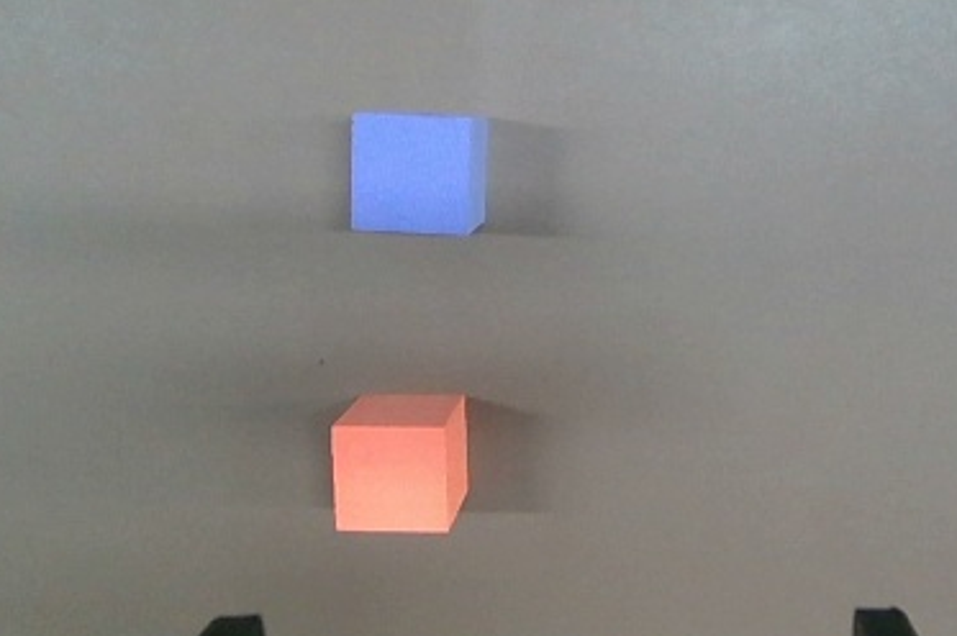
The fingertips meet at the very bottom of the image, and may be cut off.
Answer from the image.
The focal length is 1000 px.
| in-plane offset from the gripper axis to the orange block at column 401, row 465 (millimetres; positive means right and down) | -107, 89 |
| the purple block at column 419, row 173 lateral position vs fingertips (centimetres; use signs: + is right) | -9 |
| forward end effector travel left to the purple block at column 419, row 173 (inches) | 14 |
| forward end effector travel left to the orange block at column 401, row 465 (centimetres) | 36 |
